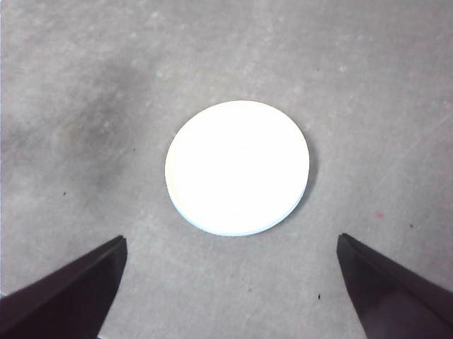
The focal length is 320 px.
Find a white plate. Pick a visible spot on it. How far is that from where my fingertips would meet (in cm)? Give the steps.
Where the fingertips would meet: pixel (234, 244), depth ≈ 12.3 cm
White plate: pixel (238, 162), depth ≈ 47.7 cm
Forward = object depth − fingertip depth = 47.7 − 12.3 = 35.4 cm
Right of the fingertips ≈ 0.8 cm
Down from the fingertips ≈ -3.9 cm
Total distance = √(forward² + right² + down²) = √(35.4² + 0.8² + (-3.9)²) = 35.6 cm
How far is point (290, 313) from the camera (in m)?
0.372
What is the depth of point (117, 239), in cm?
11.8
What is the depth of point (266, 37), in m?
0.608
